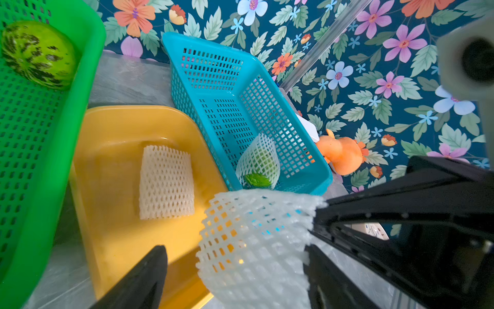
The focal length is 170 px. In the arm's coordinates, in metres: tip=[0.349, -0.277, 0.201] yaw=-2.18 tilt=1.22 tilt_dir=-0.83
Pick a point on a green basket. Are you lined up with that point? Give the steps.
Green basket: pixel (90, 53)
Going straight down, the gripper lands at: (207, 265)
Gap right in the image ≈ -0.161 m
Gap up in the image ≈ 0.197 m
Image right, in the arm's axes = (cos(yaw), sin(yaw)) = (cos(-2.18), sin(-2.18)) = (-0.572, -0.820)
Image up, in the arm's axes = (-sin(yaw), cos(yaw)) = (0.820, -0.572)
Move = gap right · image right + gap up · image up = -0.161 · (-0.572, -0.820) + 0.197 · (0.820, -0.572) = (0.254, 0.019) m
Goal = tip + move = (0.349, -0.277) + (0.254, 0.019) = (0.603, -0.258) m
Distance to move = √(0.254² + 0.019²) = 0.255 m
Lined up (within 0.02 m)? 0.255 ≥ 0.02, so no
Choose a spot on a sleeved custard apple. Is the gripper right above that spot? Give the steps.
Sleeved custard apple: pixel (258, 164)
Going straight down, the gripper lands at: (207, 265)
Gap right in the image ≈ 0.101 m
Gap up in the image ≈ 0.161 m
Image right, in the arm's axes = (cos(yaw), sin(yaw)) = (cos(-2.18), sin(-2.18)) = (-0.572, -0.820)
Image up, in the arm's axes = (-sin(yaw), cos(yaw)) = (0.820, -0.572)
Move = gap right · image right + gap up · image up = 0.101 · (-0.572, -0.820) + 0.161 · (0.820, -0.572) = (0.074, -0.175) m
Goal = tip + move = (0.349, -0.277) + (0.074, -0.175) = (0.423, -0.452) m
Distance to move = √(0.074² + (-0.175)²) = 0.190 m
Lined up (within 0.02 m)? 0.190 ≥ 0.02, so no
